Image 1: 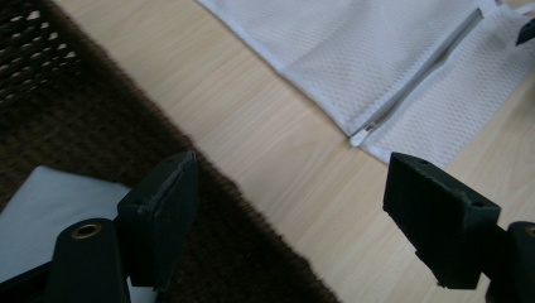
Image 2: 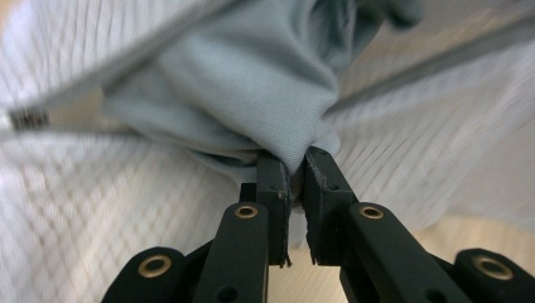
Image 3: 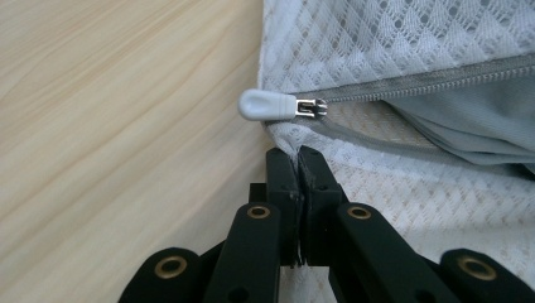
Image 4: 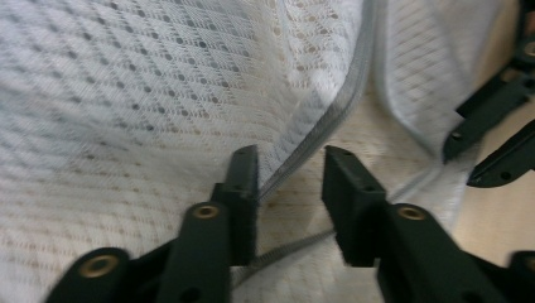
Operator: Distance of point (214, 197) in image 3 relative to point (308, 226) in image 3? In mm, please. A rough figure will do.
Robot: About 49 mm, straight-line.
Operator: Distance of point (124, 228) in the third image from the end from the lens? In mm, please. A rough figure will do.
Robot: Its depth is about 104 mm.
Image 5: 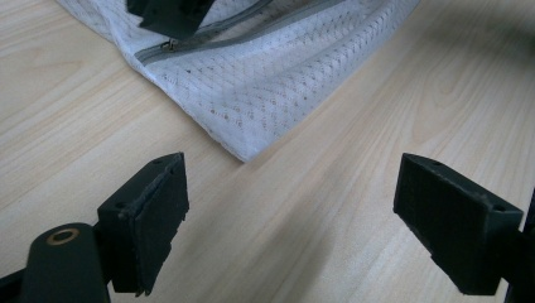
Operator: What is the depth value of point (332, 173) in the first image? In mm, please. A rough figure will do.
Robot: Maybe 259 mm.
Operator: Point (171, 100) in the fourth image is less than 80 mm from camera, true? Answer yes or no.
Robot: no
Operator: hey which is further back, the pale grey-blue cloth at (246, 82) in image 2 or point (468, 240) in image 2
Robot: My answer is point (468, 240) in image 2.
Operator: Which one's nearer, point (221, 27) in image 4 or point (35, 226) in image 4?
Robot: Point (35, 226) in image 4 is closer.
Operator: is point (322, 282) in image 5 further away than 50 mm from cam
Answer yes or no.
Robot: yes
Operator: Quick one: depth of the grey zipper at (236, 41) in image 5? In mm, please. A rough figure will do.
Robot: Somewhere near 168 mm.
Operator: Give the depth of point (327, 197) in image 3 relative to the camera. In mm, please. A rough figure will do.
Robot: Around 77 mm.
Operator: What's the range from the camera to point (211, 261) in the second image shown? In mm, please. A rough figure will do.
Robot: About 54 mm.
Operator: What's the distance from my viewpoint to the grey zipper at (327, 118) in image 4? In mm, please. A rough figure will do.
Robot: Somewhere near 110 mm.
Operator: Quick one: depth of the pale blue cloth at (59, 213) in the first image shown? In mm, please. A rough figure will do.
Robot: That's 188 mm.
